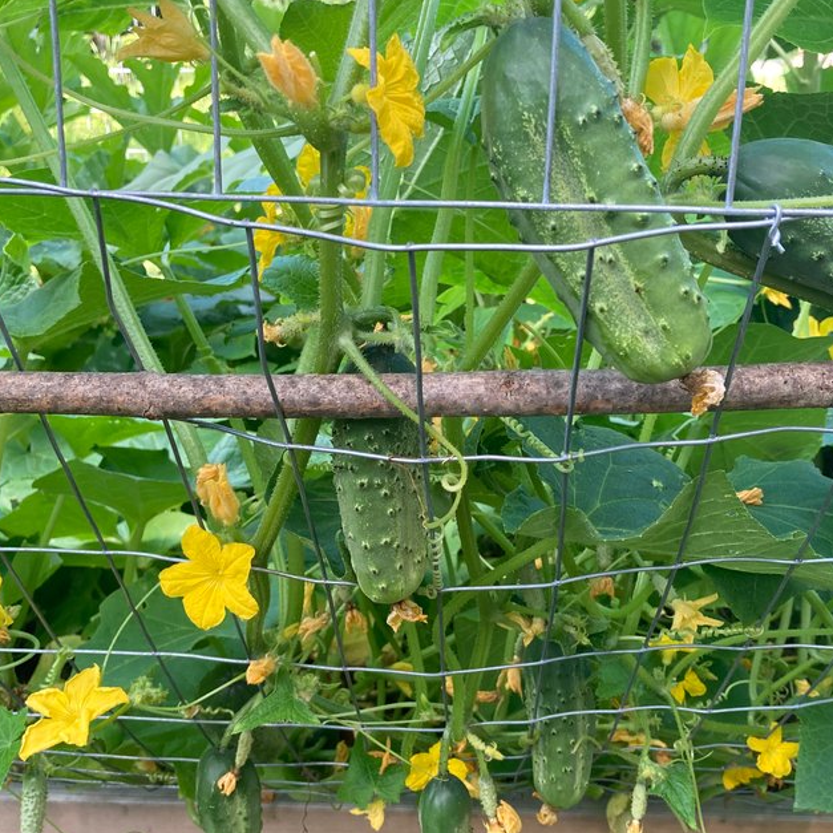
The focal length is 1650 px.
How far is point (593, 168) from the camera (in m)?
0.507
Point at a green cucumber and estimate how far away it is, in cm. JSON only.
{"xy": [590, 174], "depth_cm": 50.7}
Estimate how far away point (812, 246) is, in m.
0.533
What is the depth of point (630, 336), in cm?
50.4
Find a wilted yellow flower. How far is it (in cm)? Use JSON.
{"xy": [395, 98], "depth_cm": 49.7}
